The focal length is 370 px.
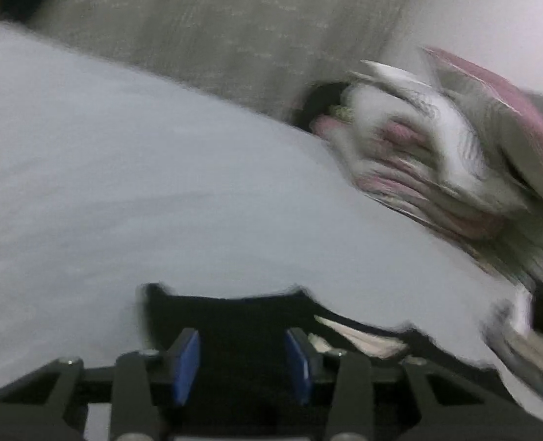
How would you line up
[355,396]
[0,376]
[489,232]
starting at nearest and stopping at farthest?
1. [355,396]
2. [0,376]
3. [489,232]

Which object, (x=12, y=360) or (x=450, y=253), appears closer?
(x=12, y=360)

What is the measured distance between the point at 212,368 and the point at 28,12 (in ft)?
7.375

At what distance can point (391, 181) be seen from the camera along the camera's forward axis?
0.910m

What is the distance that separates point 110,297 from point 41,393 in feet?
0.517

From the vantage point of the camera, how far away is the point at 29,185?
28.1 cm

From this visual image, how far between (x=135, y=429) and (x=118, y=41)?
7.638ft

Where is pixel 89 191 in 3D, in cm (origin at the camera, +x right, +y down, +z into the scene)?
(-17.3, -3.0, 32.1)

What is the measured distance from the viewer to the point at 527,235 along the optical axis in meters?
0.874

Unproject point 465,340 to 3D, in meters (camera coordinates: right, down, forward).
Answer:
(0.250, 0.146, 0.404)

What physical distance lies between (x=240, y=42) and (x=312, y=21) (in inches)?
18.45

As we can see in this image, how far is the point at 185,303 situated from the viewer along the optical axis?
239 millimetres

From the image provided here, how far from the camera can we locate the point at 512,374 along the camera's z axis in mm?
388

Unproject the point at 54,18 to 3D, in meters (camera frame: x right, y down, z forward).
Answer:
(-1.279, -1.279, 1.709)

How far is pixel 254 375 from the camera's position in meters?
0.202

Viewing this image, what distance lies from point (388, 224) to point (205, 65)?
1.774 meters

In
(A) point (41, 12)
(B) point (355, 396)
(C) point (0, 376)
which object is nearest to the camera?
(B) point (355, 396)

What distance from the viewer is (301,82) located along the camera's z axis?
7.240 feet

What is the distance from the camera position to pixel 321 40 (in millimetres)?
2093

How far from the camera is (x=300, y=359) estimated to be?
0.109 m

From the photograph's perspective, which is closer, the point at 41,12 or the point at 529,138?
the point at 529,138

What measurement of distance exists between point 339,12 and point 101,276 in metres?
2.301

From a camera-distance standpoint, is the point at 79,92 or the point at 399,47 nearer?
the point at 79,92
